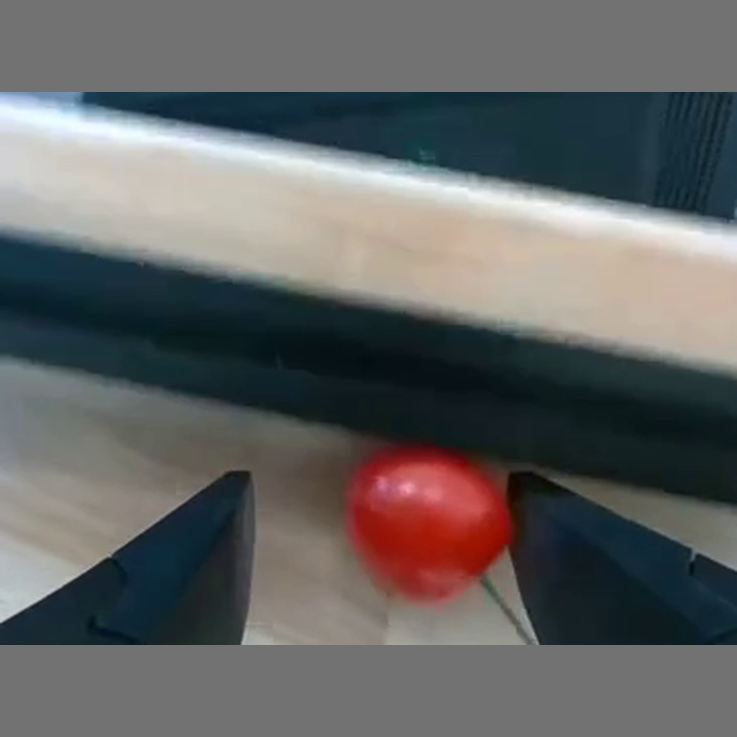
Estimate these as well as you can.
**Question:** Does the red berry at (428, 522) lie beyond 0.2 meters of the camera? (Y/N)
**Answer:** N.

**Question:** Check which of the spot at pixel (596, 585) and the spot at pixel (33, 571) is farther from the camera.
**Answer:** The spot at pixel (33, 571).

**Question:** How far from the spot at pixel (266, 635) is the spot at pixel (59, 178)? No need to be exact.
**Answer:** 0.09 meters.

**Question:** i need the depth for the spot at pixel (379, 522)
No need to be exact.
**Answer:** 0.10 meters.

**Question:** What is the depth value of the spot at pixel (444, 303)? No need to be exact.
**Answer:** 0.11 meters.

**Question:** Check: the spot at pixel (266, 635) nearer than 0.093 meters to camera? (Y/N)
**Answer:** N.

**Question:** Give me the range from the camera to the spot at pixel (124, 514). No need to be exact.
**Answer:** 0.12 meters.

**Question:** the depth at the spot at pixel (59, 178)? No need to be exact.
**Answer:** 0.12 meters.

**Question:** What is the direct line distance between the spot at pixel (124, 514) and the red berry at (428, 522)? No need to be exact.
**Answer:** 0.06 meters.

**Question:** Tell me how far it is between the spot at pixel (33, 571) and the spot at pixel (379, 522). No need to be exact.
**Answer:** 0.07 meters.

